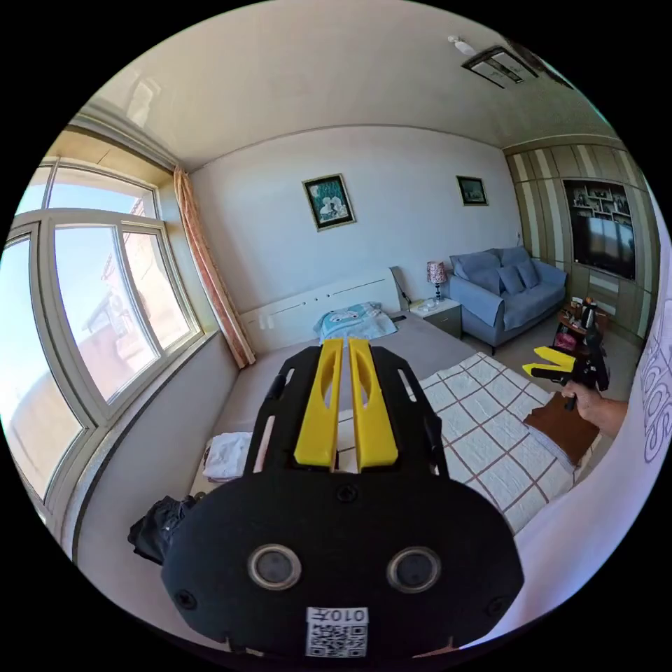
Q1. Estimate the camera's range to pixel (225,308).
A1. 1.92 metres from the camera.

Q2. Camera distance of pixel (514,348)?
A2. It's 1.86 metres away.

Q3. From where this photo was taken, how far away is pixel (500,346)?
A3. It's 1.97 metres away.

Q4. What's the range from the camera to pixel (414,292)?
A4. Roughly 2.59 metres from the viewpoint.

